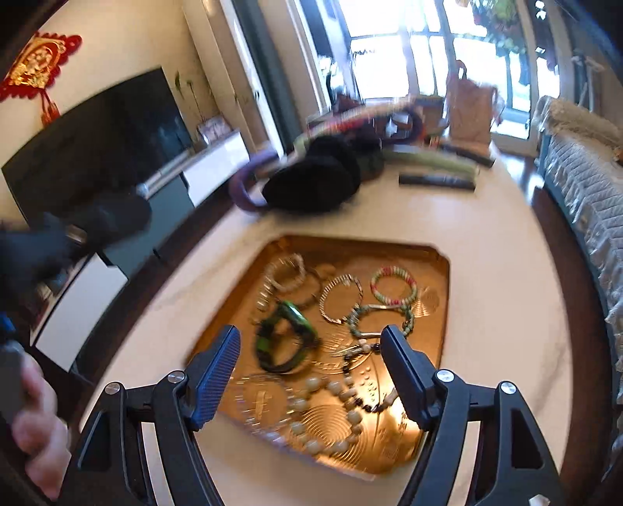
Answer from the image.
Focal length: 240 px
I'd like to know the distance between the copper tray located at (436, 269) and the green tube located at (432, 164). Tell me briefly.
0.293 meters
How far off is the point at (344, 439) from whoever took this picture? Tell me briefly.
The camera is 0.161 meters from the point at (344, 439).
What's the front-to-back distance from the point at (139, 427) to the copper tray located at (436, 269), relative to the camera? Tell me briefly.
0.203 meters.
which of the green tube located at (432, 164) and the point at (171, 206) does the camera see from farther away
Tell me briefly.
I'd go with the point at (171, 206).
